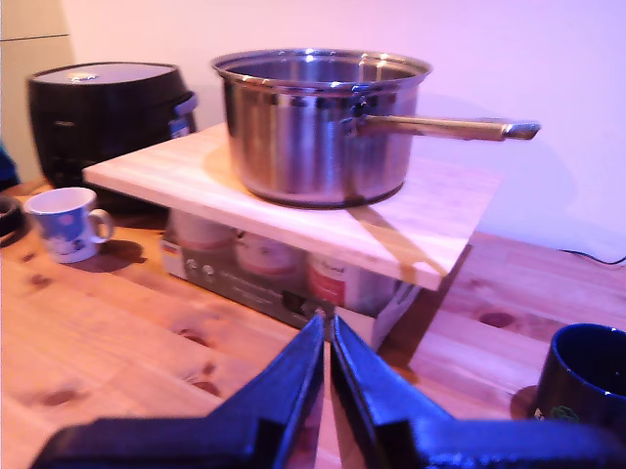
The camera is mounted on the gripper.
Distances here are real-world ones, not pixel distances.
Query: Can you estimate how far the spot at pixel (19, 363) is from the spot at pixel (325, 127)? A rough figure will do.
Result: about 39 centimetres
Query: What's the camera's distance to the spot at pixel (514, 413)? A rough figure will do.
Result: about 40 centimetres
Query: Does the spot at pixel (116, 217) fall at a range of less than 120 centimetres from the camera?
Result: yes
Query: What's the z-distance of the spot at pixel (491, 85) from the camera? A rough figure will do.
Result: about 61 centimetres
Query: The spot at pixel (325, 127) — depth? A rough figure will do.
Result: about 41 centimetres
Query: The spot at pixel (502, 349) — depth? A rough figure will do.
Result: about 48 centimetres
